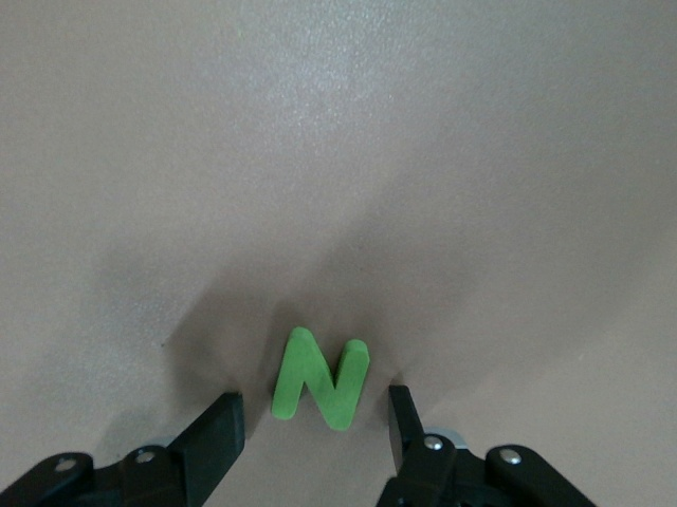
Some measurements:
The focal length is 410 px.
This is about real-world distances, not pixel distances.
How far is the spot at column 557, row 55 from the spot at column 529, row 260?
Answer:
71 millimeters.
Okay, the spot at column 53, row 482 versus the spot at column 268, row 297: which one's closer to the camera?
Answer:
The spot at column 53, row 482.
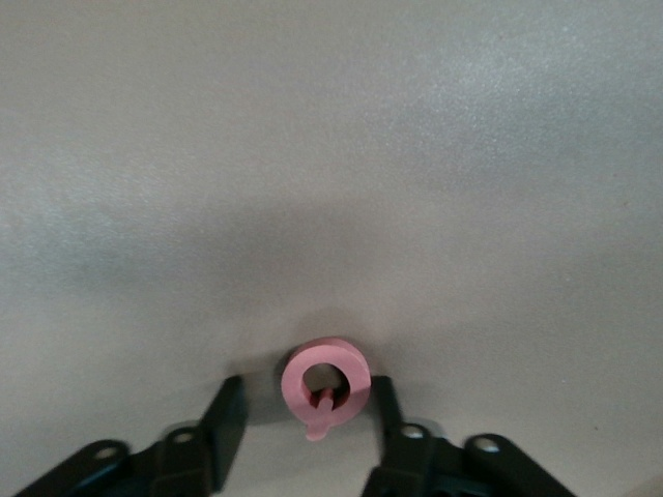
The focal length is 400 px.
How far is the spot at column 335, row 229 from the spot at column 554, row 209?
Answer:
78 millimeters.
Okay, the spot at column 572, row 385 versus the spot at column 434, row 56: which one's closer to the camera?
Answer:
The spot at column 434, row 56.
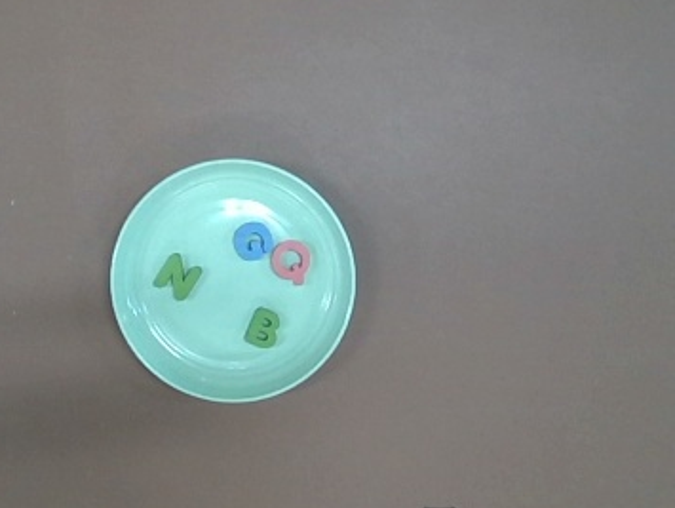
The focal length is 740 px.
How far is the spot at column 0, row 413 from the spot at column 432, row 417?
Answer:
369 millimeters.
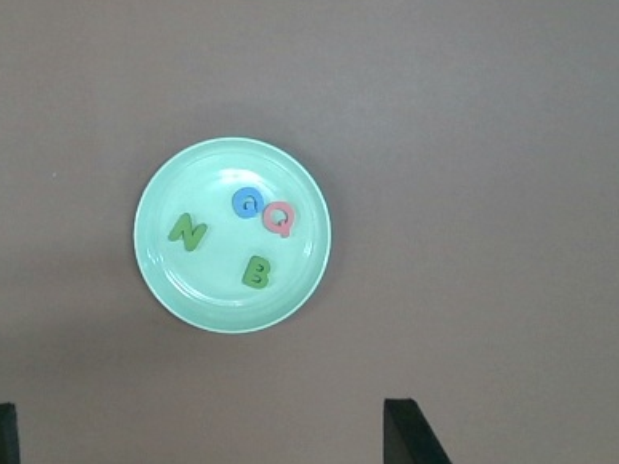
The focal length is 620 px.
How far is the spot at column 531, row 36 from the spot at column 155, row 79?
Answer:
391 millimeters.
